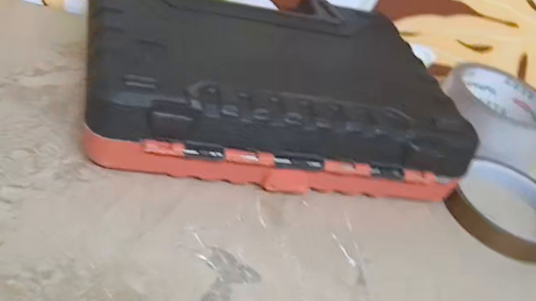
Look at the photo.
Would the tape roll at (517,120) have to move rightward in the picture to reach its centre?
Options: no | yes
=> no
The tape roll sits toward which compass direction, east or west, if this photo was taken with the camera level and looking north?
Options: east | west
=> east
